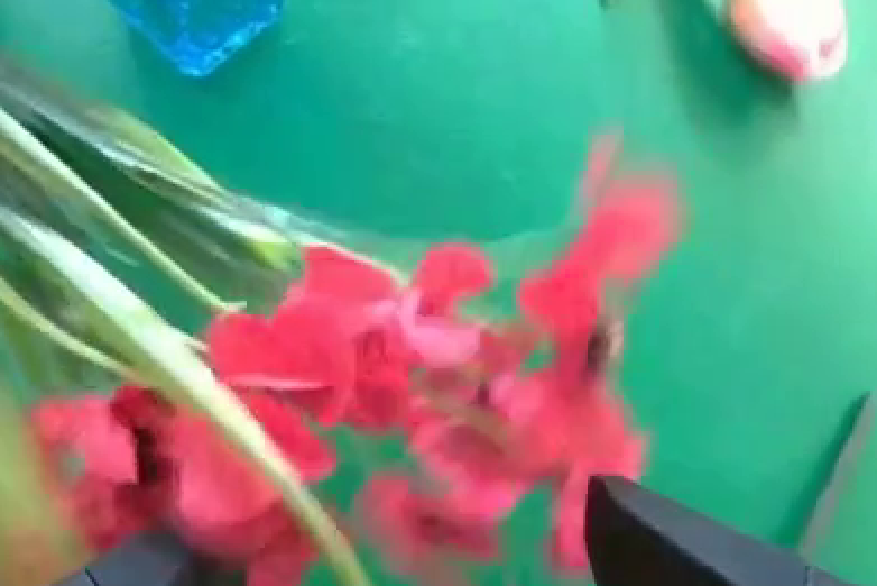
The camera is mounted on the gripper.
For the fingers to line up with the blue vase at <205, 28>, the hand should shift 6.3 cm left.
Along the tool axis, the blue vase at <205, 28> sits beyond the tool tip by 16.4 cm.
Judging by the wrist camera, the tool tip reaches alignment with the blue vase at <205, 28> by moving up.
